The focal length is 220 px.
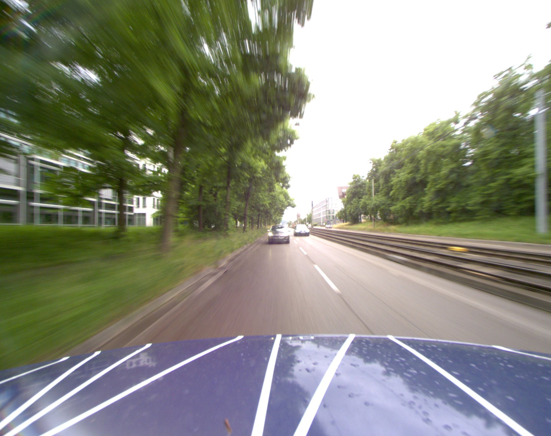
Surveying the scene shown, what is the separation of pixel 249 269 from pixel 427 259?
7.74m

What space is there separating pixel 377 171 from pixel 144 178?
1802 inches

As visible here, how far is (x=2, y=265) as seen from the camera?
7157 millimetres

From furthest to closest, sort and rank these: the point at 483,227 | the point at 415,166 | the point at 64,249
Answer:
1. the point at 415,166
2. the point at 483,227
3. the point at 64,249

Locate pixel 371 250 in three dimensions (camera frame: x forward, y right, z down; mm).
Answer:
(12206, 5519, 1882)

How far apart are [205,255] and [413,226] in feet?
111

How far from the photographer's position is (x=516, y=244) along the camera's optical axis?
15887 mm

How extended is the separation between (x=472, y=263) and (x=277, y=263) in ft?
23.1

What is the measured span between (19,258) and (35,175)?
2455cm

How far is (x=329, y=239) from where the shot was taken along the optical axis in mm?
19063

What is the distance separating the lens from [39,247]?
9110mm

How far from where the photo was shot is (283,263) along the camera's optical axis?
8.87 metres

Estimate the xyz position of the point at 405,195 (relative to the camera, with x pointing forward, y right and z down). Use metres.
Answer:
(36.27, 21.92, -3.72)

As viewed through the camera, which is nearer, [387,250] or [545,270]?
[545,270]

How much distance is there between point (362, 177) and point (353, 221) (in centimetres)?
1321

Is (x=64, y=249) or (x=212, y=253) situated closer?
(x=212, y=253)

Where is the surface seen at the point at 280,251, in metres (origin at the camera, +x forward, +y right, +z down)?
(12.78, 0.32, 2.00)

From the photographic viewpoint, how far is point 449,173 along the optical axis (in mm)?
25478

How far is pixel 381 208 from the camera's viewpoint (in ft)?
129

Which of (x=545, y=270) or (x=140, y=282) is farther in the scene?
(x=545, y=270)

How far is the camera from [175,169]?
6.46m

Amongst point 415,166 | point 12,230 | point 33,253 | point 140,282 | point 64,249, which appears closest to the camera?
point 140,282

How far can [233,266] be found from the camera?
8.50 m
